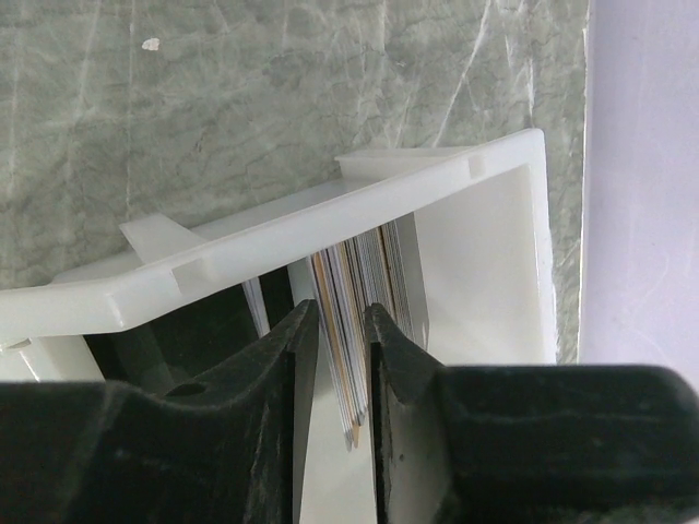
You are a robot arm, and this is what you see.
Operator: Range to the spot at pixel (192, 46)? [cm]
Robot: Around 15 cm.
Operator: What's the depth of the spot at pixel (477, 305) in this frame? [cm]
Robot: Around 19 cm.
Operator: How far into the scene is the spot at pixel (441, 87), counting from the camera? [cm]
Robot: Around 22 cm.
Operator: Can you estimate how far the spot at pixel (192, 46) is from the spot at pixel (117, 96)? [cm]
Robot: Around 3 cm.
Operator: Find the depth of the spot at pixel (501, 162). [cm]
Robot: Around 14 cm.
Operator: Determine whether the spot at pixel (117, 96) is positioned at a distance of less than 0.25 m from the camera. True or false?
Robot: True.
